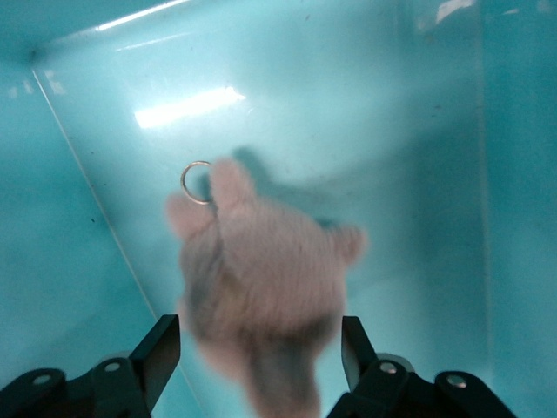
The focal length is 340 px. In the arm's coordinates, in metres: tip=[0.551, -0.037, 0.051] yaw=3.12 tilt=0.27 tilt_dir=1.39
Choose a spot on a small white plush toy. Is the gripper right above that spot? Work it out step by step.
Small white plush toy: at (262, 302)
Where the gripper would land: (260, 340)
Error right in the picture ≈ 0.002 m
Error up in the picture ≈ 0.020 m
Picture right, in the arm's axes = (cos(yaw), sin(yaw)) = (cos(3.12), sin(3.12)) = (-1.000, 0.022)
Picture up, in the arm's axes = (-sin(yaw), cos(yaw)) = (-0.022, -1.000)
Move = error right × picture right + error up × picture up = 0.002 × (-1.000, 0.022) + 0.020 × (-0.022, -1.000) = (-0.002, -0.020) m
Goal = tip + move = (0.551, -0.037) + (-0.002, -0.020) = (0.549, -0.057) m
Distance to move = √((-0.002)² + (-0.020)²) = 0.02010 m
Lined up (within 0.02 m)? 0.02010 ≥ 0.02, so no
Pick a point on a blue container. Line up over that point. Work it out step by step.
Blue container: at (395, 117)
Where the gripper would land: (260, 340)
Error right in the picture ≈ 0.069 m
Error up in the picture ≈ 0.100 m
Picture right, in the arm's axes = (cos(yaw), sin(yaw)) = (cos(3.12), sin(3.12)) = (-1.000, 0.022)
Picture up, in the arm's axes = (-sin(yaw), cos(yaw)) = (-0.022, -1.000)
Move = error right × picture right + error up × picture up = 0.069 × (-1.000, 0.022) + 0.100 × (-0.022, -1.000) = (-0.071, -0.098) m
Goal = tip + move = (0.551, -0.037) + (-0.071, -0.098) = (0.480, -0.135) m
Distance to move = √((-0.071)² + (-0.098)²) = 0.121 m
Lined up before the move (within 0.02 m)? 0.121 ≥ 0.02, so no
